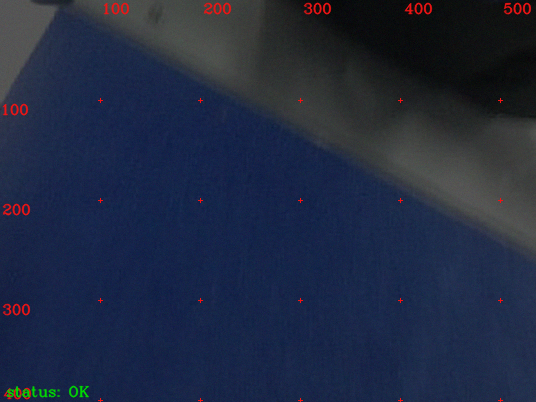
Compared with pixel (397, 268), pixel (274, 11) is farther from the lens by 292 millimeters.
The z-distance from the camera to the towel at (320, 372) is 210 millimeters.
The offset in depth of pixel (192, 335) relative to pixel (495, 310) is -48 millimeters.
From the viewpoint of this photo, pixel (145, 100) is 230 millimeters away.
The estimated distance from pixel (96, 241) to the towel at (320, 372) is 59 millimeters.
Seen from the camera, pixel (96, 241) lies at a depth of 202 millimeters.
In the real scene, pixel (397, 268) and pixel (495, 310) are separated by 31 millimeters, point to point.
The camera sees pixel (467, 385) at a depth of 228 millimeters.
